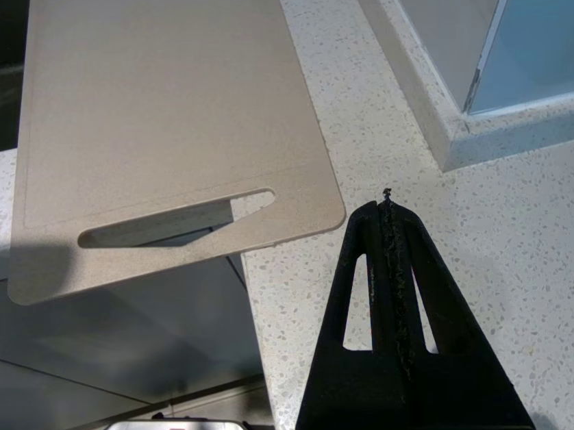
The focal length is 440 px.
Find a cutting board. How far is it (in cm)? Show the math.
Position in the image: (170, 123)
Edge pixels: (19, 147), (303, 78)
Span in pixels = √((303 − 19)² + (147 − 78)²) = 292 px
Physical span ≈ 24.9 cm
Depth = focal length × physical span / span in pixels = 440 × 24.9 / 292 = 37.5 cm
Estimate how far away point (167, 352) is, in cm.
66.5
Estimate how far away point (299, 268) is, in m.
0.320
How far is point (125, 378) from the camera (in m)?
0.739
